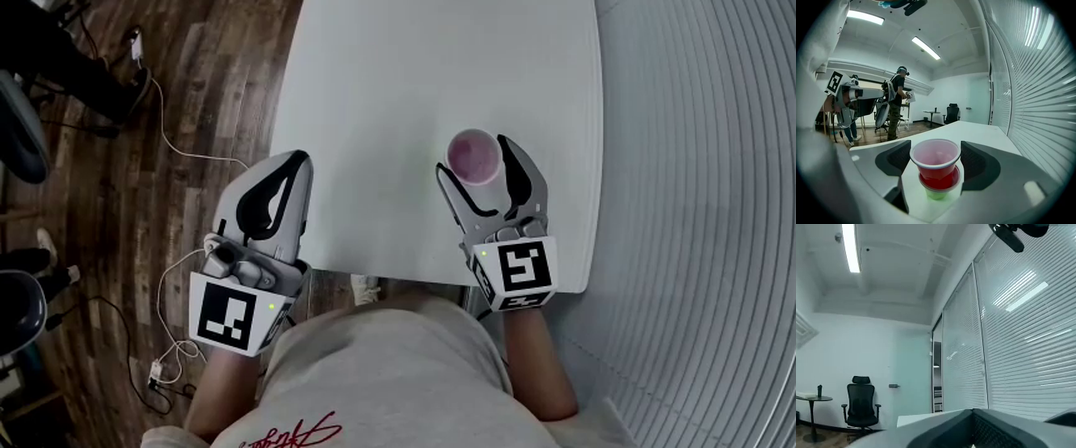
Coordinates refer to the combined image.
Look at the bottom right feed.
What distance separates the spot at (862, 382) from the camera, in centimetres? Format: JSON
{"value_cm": 236.9}
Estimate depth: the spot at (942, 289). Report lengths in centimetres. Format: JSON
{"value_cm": 275.1}
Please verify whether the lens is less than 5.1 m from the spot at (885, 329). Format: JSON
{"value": true}
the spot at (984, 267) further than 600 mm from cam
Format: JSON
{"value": true}
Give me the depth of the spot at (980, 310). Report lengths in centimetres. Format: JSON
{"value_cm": 106.1}
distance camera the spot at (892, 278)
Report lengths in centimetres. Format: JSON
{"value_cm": 317.9}
